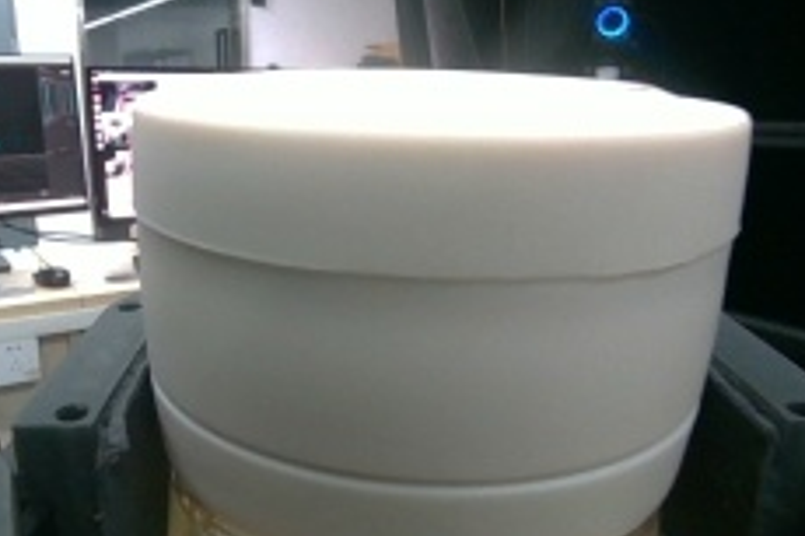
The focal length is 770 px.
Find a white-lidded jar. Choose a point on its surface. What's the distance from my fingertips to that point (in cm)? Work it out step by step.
Where the fingertips would meet: at (393, 340), depth ~ 11.4 cm
White-lidded jar: at (435, 239), depth ~ 5.6 cm
Forward = object depth - fingertip depth = 5.6 - 11.4 = -5.8 cm
Right of the fingertips ~ -0.2 cm
Down from the fingertips ~ -1.1 cm
Distance = sqrt(forward**2 + right**2 + down**2) = sqrt((-5.8)**2 + (-0.2)**2 + (-1.1)**2) = 5.9 cm
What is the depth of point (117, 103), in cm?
176.1
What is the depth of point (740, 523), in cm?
7.5
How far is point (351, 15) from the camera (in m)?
3.962
